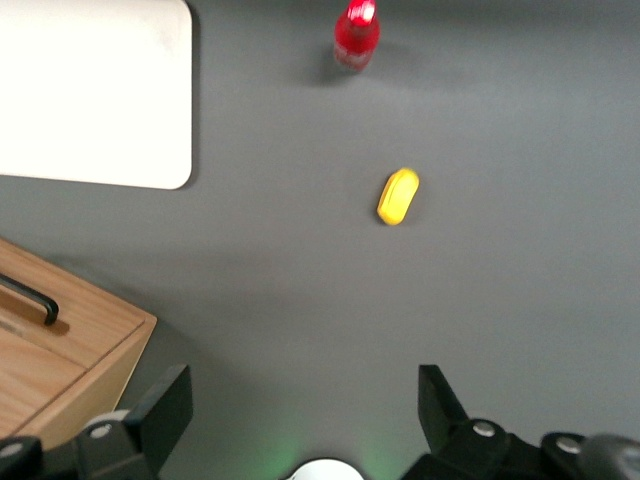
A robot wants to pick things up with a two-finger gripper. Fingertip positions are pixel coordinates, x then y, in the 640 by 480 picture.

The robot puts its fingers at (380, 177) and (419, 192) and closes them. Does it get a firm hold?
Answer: Yes

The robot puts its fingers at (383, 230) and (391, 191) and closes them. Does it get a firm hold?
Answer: No

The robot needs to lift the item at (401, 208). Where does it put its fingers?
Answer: [[377, 187], [412, 202]]

